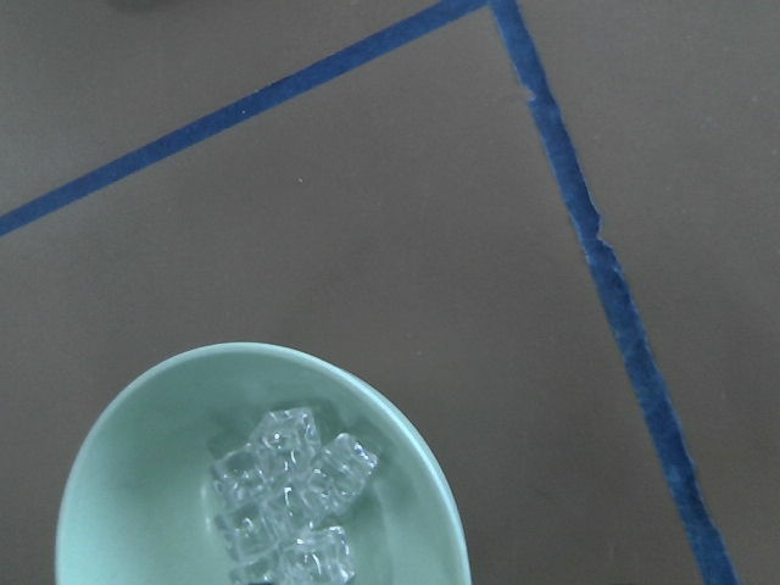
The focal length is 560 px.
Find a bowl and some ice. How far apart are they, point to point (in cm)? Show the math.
Bowl: pixel (139, 508), depth ≈ 20.5 cm
Ice: pixel (318, 560), depth ≈ 21.1 cm
Difference across the image ≈ 6.8 cm
Depth difference = 21.1 - 20.5 = 0.6 cm
Distance = sqrt(difference across the image^2 + depth difference^2) = sqrt(6.8^2 + 0.6^2) = 6.8 cm
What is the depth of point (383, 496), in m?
0.207
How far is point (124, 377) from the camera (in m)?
0.248
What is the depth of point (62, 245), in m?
0.264
